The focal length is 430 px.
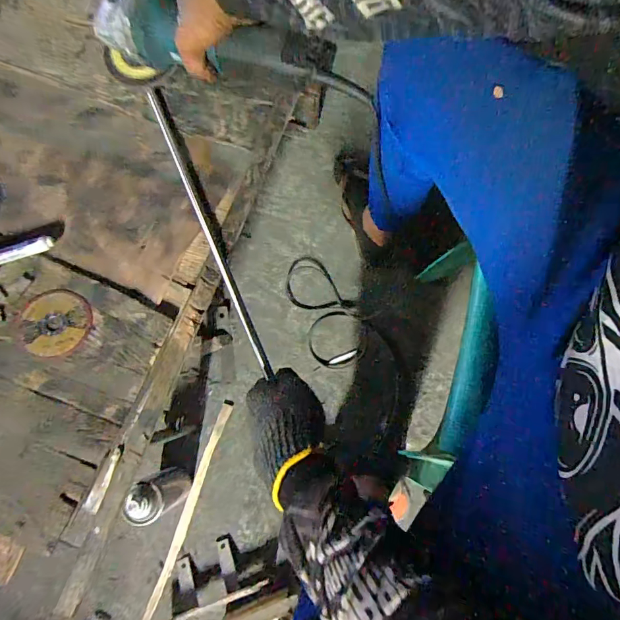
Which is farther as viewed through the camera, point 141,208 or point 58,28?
point 58,28

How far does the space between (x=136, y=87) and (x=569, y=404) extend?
1.820ft

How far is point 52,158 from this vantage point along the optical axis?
493 mm

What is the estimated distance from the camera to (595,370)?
0.28m

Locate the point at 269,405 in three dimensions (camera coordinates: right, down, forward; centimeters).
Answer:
(-3.8, 9.1, 41.0)

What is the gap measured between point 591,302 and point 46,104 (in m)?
0.60

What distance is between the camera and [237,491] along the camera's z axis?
784mm

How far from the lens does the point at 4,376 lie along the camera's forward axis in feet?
1.36

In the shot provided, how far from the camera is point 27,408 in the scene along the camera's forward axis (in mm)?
410

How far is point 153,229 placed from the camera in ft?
1.56

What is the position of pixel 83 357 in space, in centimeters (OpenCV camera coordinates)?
(-22.8, 4.7, 43.2)

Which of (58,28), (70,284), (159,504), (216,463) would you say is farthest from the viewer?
(216,463)

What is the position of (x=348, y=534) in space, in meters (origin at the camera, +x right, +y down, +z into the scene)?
(0.027, 0.159, 0.306)

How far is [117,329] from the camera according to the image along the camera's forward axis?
44.4 cm

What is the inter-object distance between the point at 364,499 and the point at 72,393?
0.29 m

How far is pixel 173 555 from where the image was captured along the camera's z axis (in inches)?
29.76

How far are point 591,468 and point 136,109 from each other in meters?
0.57

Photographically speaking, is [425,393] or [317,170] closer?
[425,393]

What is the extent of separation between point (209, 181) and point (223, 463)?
522 millimetres

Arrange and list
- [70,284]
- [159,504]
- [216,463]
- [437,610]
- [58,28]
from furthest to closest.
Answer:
[216,463]
[159,504]
[58,28]
[70,284]
[437,610]

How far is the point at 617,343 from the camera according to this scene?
0.26 meters

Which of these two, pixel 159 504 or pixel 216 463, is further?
pixel 216 463

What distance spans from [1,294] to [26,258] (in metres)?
0.04
